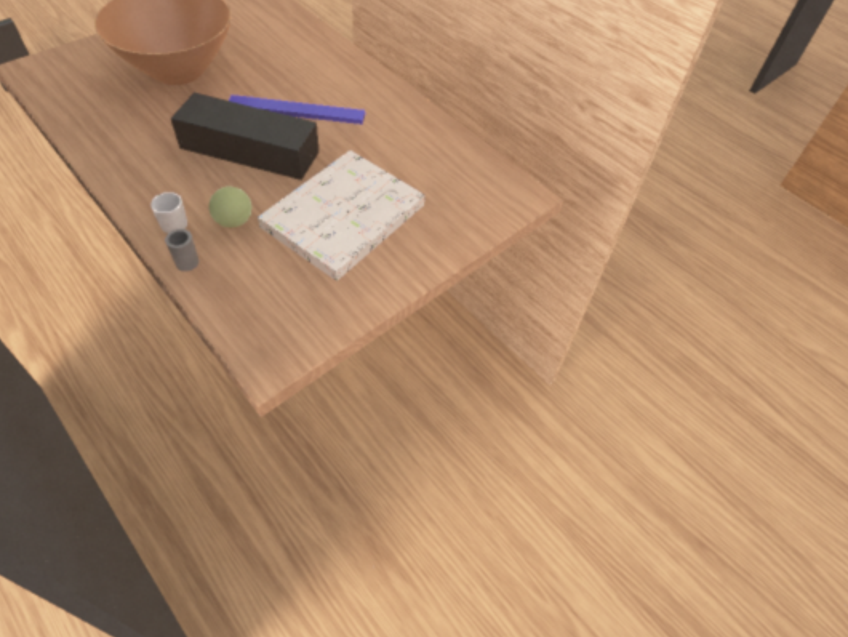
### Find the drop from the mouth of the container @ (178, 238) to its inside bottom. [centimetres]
Approx. 4.7 centimetres.

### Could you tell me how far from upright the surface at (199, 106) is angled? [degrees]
Approx. 90°.

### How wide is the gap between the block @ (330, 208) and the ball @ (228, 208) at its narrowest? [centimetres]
Approx. 1.1 centimetres.

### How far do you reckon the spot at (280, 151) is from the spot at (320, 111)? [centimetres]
Approx. 16.0 centimetres.

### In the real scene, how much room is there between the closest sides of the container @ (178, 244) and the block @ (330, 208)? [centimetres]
Approx. 9.3 centimetres.

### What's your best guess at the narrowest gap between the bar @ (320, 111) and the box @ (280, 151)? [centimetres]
Approx. 4.6 centimetres.

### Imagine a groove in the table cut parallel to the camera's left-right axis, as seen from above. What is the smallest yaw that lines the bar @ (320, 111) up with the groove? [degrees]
Approx. 6°.

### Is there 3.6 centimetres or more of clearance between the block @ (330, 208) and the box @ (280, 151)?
No.

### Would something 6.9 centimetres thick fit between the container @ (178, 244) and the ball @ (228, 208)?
No.

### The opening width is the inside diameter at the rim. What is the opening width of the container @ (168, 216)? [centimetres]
Approx. 3.6 centimetres.

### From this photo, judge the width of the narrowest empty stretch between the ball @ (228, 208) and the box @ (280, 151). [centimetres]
Approx. 8.0 centimetres.

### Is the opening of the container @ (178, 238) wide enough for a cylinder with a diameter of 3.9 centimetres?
No.

